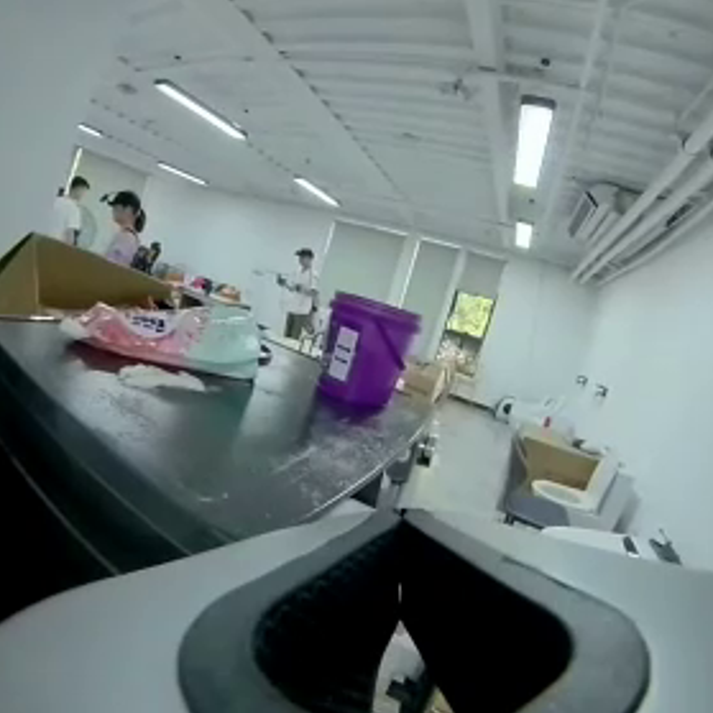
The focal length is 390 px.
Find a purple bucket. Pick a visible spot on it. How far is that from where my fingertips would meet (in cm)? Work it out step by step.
Where the fingertips would meet: at (417, 502), depth ≈ 11.0 cm
Purple bucket: at (369, 338), depth ≈ 59.8 cm
Ahead = object depth − fingertip depth = 59.8 − 11.0 = 48.8 cm
Right of the fingertips ≈ -4.1 cm
Down from the fingertips ≈ -3.1 cm
Distance = √(ahead² + right² + down²) = √(48.8² + (-4.1)² + (-3.1)²) = 49.1 cm
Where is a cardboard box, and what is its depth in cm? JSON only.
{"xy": [44, 274], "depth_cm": 76.3}
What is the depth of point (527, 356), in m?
4.090
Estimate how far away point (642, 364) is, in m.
2.796
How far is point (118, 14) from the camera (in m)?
1.017
